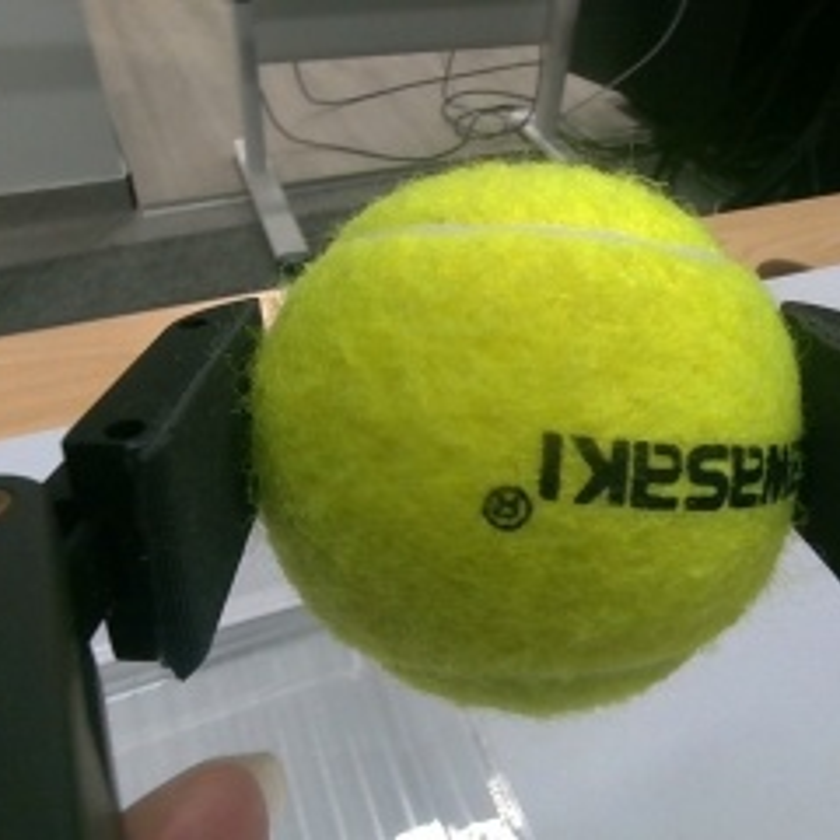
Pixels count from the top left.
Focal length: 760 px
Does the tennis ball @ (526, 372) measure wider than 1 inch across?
yes
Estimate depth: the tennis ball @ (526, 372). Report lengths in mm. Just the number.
80
